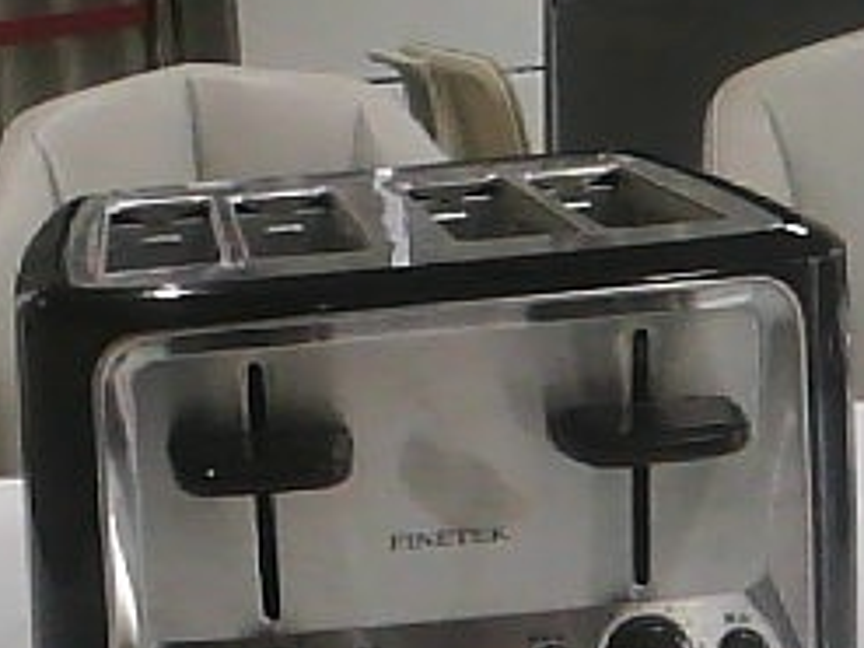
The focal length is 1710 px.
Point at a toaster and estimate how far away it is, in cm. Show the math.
Position in the image: (445, 460)
Endpoints: (29, 500), (849, 449)
Apparent size = sqrt((849 - 29)^2 + (500 - 449)^2) = 822 px
Actual size: about 24.7 cm
Distance = focal length * actual size / apparent size = 1710 * 24.7 / 822 = 51.4 cm
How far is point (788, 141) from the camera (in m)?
1.343
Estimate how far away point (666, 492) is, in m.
0.518
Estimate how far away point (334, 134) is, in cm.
150.6
